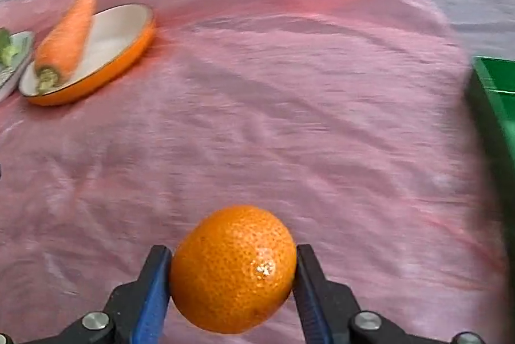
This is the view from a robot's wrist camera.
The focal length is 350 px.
A straight line from the biggest orange @ (233, 270) to the pink plastic sheet @ (299, 86) would be 17.6 centimeters long.
Comparing how far the pink plastic sheet and the biggest orange @ (233, 270) are from the camera, the farther is the pink plastic sheet.
A gripper closing on the biggest orange @ (233, 270) needs an opening of about 4.3 centimeters.
